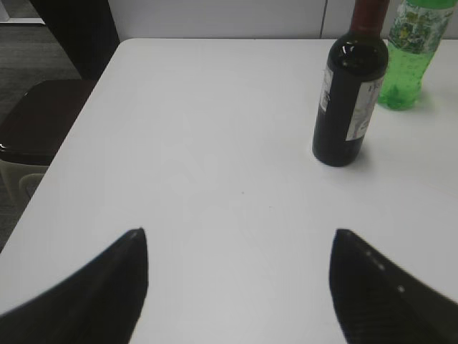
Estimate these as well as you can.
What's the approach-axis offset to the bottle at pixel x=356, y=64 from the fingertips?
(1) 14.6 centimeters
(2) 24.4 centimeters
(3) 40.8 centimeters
2
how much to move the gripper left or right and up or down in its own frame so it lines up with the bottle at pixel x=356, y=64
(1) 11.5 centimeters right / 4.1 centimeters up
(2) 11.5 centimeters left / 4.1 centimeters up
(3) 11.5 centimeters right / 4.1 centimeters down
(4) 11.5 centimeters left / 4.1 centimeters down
1
